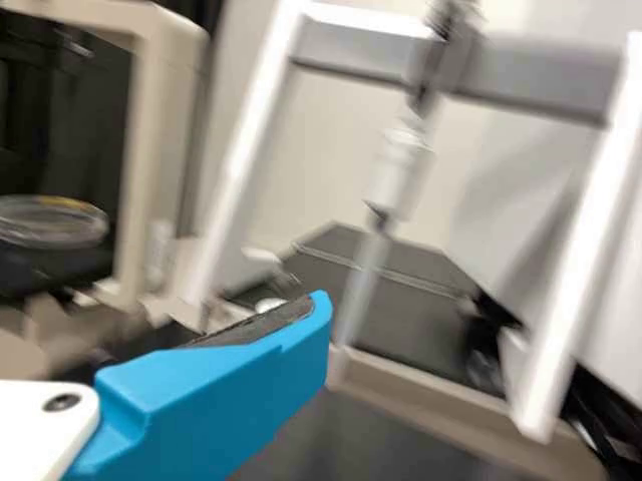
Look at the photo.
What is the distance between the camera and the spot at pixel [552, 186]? 38.6 centimetres
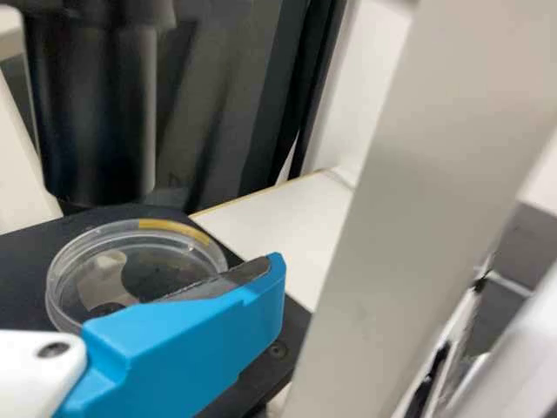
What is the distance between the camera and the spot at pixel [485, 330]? 36.2 centimetres
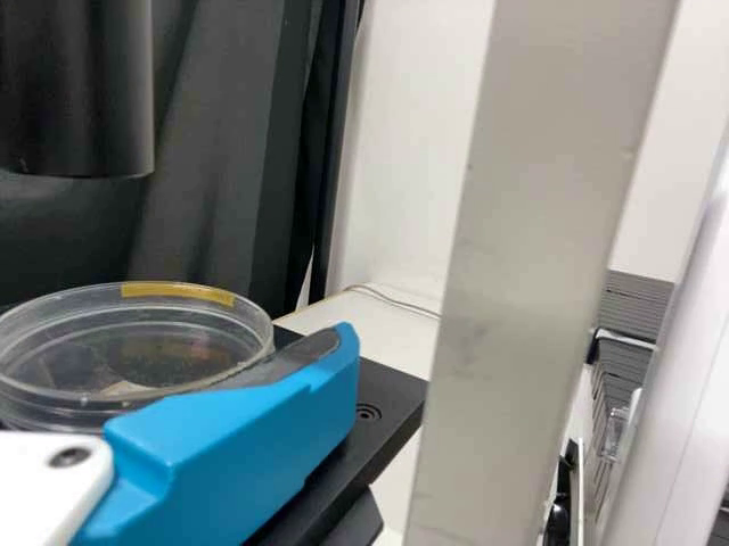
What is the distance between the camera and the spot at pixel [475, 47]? 70.7 centimetres
